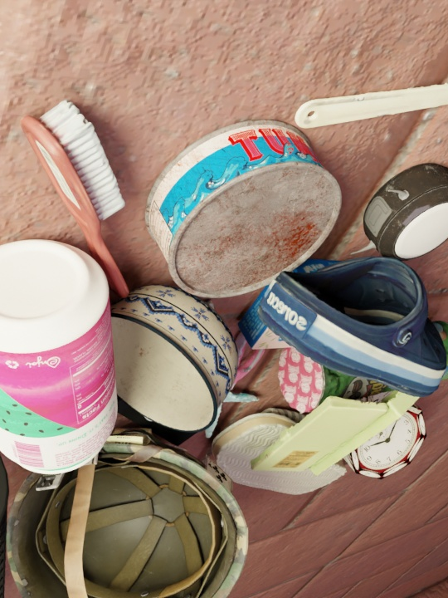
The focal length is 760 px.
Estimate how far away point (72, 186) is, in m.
0.451
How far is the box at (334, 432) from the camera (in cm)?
79.2
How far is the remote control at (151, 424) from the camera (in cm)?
73.6
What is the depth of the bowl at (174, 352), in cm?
56.6
